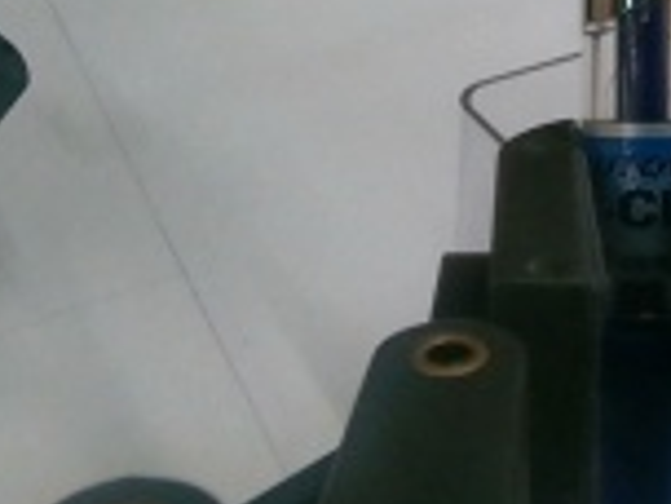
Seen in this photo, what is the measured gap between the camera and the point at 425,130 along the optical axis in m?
0.353

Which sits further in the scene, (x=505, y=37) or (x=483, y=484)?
(x=505, y=37)

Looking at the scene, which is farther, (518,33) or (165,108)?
(518,33)

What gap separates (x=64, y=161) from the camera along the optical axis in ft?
1.133

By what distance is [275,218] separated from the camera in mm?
322

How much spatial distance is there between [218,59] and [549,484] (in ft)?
1.086

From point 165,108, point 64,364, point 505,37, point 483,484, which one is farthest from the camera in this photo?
point 505,37

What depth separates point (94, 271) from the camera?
308mm

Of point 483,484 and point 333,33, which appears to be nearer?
point 483,484

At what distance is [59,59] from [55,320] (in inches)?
5.27

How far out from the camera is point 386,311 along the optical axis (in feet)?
0.953

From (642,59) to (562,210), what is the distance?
1.8 centimetres

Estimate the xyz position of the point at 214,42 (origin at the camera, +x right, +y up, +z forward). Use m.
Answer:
(-0.047, 0.084, 0.396)

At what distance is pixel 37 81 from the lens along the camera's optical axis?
0.378 m

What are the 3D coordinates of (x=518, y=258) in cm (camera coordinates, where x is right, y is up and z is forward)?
(1.5, -0.1, 7.8)

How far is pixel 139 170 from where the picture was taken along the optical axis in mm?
341

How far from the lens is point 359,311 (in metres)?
0.291

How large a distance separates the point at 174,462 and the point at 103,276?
71 millimetres

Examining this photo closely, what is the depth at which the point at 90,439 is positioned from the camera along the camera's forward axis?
265mm

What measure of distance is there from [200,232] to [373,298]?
6.1cm

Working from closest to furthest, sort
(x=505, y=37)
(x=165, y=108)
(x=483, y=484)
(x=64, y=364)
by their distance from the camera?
(x=483, y=484)
(x=64, y=364)
(x=165, y=108)
(x=505, y=37)

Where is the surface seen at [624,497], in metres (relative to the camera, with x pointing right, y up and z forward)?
(0.029, -0.024, 0.094)

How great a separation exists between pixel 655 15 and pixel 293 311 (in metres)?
0.213
